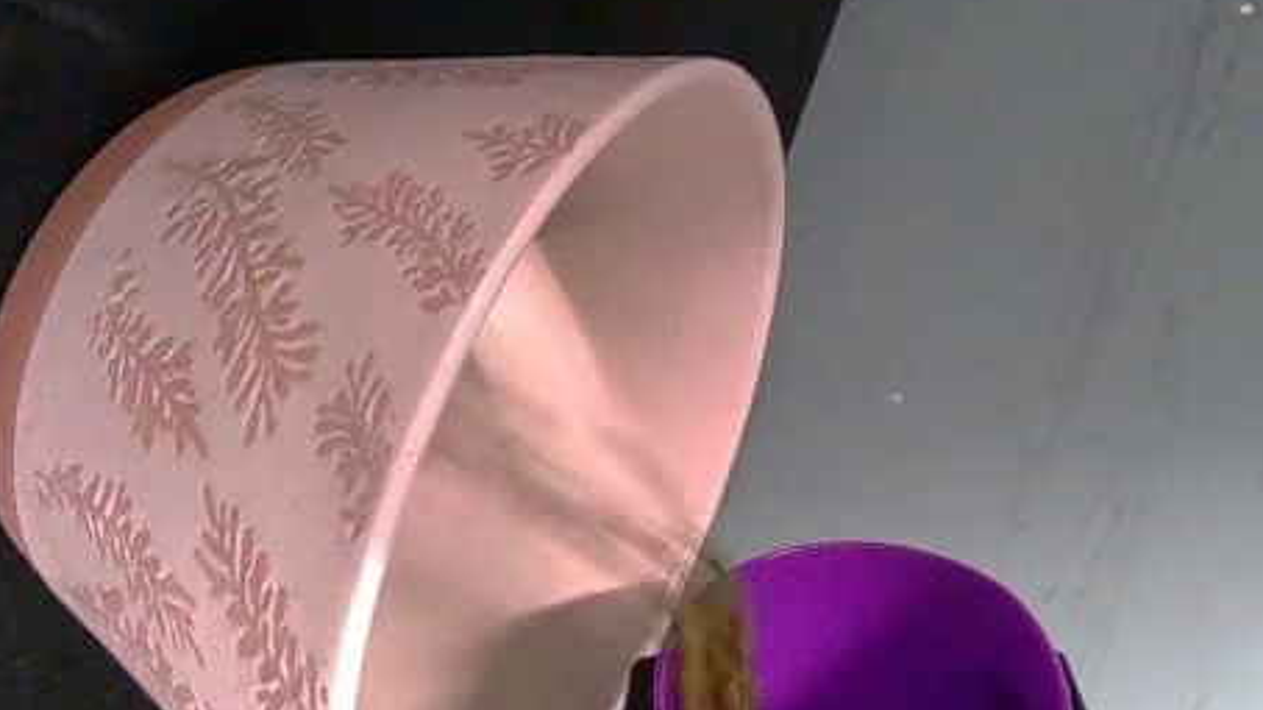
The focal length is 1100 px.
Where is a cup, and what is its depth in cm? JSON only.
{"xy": [374, 355], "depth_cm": 11.9}
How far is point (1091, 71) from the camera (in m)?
0.74
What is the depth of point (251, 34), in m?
0.18
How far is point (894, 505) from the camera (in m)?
0.73
